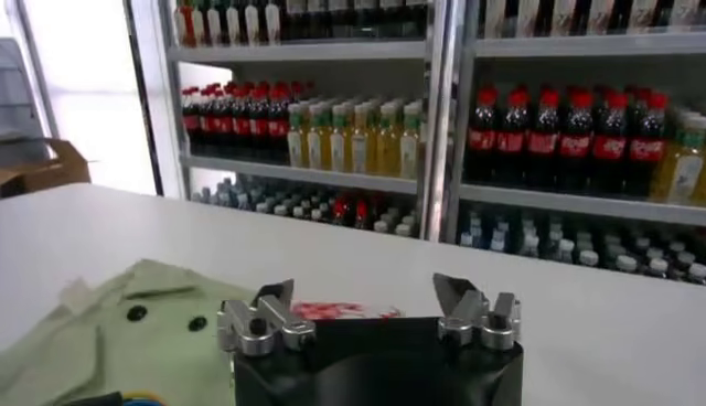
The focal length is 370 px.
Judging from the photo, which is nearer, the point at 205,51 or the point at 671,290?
the point at 671,290

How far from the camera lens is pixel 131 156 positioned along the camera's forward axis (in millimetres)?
2360

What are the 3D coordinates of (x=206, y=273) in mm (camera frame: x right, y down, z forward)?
(-175, 77, 426)

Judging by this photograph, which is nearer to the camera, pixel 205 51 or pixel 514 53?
pixel 514 53

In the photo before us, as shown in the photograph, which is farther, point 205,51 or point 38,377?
point 205,51

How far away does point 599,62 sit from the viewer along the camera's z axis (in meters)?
1.04

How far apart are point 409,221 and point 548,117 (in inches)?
18.53

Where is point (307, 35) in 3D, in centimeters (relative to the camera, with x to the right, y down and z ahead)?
(-14.6, -49.9, 106.4)

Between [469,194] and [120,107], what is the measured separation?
7.482ft

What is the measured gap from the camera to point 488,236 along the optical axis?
1066mm

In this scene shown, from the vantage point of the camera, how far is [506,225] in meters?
1.07

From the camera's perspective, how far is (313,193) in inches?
53.78

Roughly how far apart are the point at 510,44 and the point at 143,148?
224.2 cm

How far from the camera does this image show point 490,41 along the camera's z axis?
84.9 centimetres

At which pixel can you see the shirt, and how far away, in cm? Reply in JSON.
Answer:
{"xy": [122, 330], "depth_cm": 32.5}

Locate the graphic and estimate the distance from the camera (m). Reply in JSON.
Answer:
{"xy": [331, 310], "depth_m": 0.348}

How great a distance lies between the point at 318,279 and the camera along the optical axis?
0.41m

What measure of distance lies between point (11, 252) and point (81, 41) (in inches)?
94.70

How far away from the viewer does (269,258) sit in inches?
17.94
